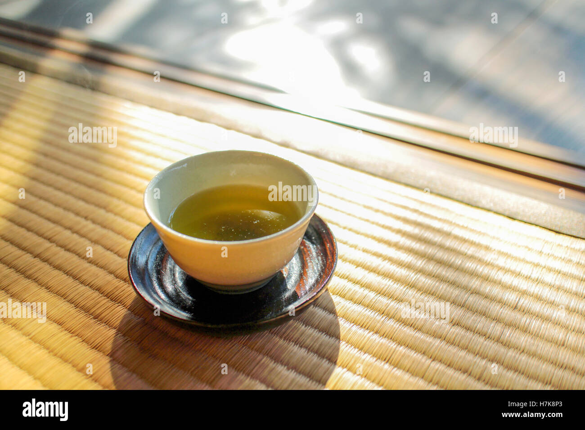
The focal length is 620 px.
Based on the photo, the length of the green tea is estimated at 73 mm.
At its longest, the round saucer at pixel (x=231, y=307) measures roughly 106 mm.
